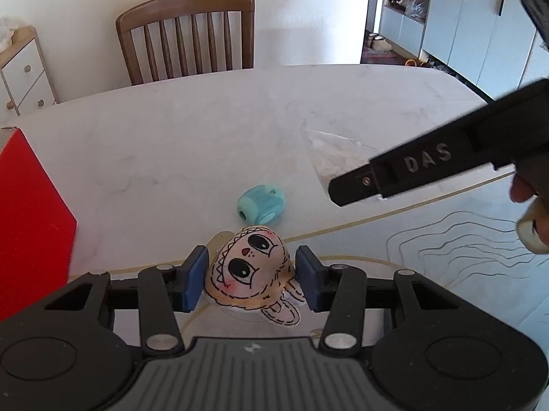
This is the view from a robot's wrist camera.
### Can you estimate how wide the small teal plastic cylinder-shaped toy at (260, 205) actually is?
3.8 cm

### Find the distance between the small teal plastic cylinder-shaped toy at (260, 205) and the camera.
23.1 cm

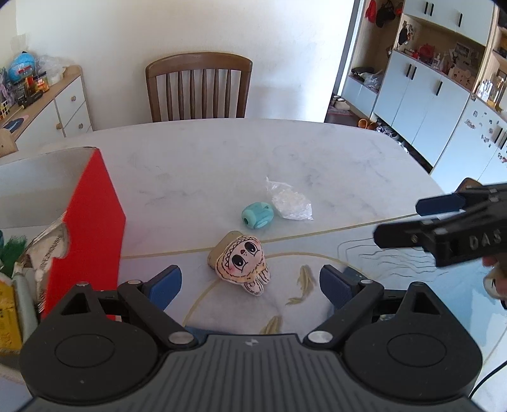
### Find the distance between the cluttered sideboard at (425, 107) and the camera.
155.4 cm

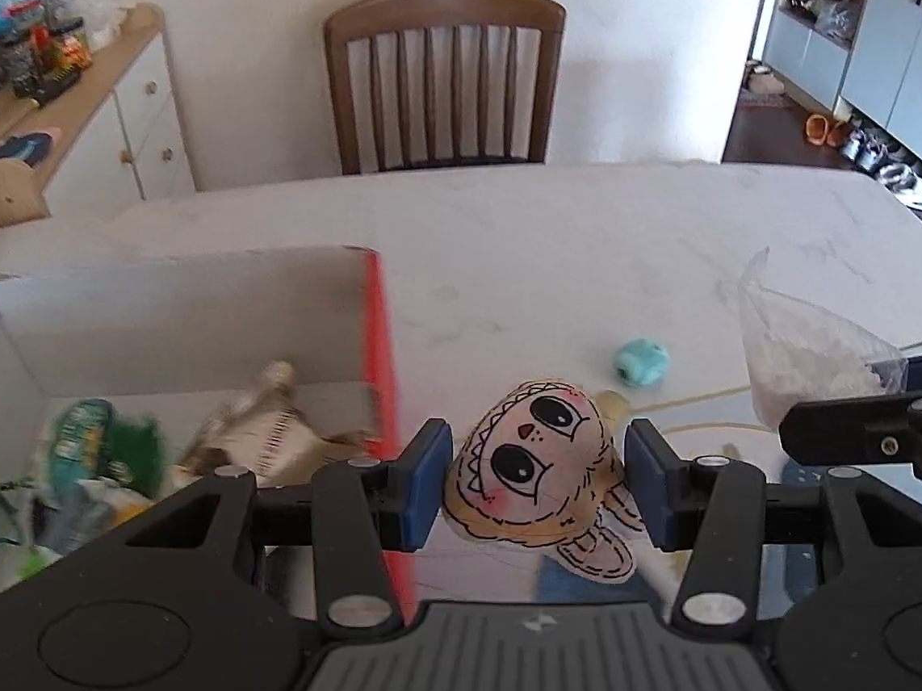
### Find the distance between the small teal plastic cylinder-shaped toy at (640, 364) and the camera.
39.5 cm

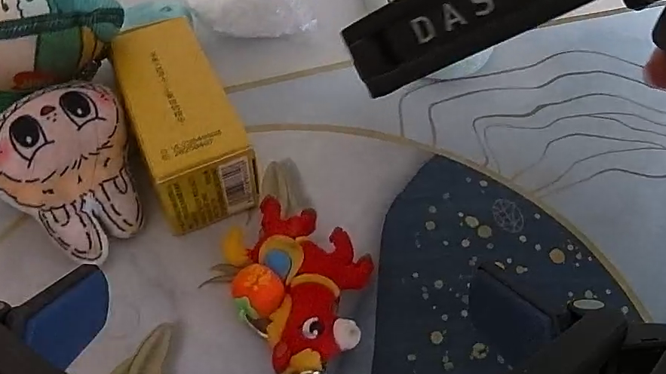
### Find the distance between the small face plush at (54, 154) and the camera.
15.8 cm

